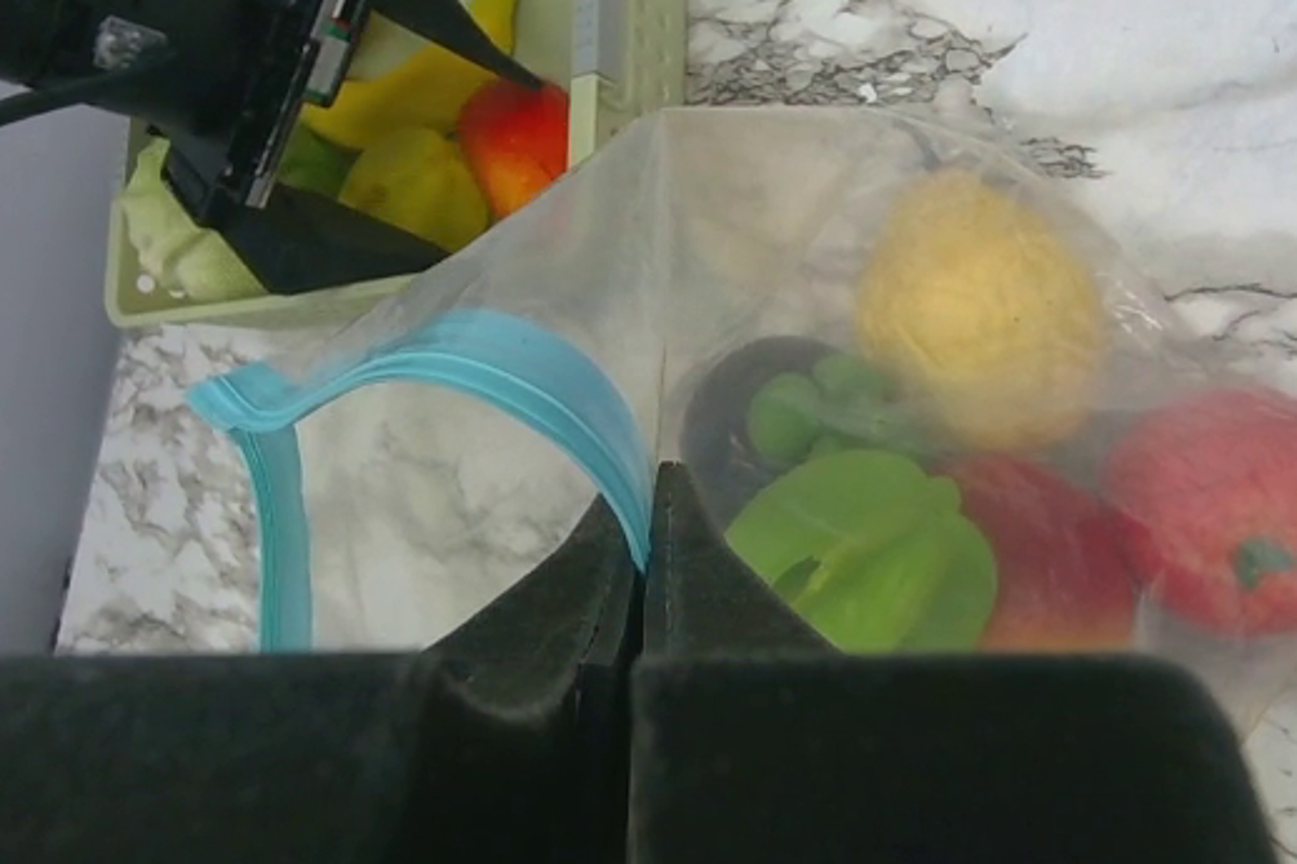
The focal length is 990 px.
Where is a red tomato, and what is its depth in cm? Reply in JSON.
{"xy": [1238, 484], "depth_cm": 25.8}
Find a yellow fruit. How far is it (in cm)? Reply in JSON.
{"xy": [977, 304], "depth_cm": 30.8}
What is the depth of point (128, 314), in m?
0.46
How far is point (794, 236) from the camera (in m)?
0.35
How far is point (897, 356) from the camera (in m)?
0.32
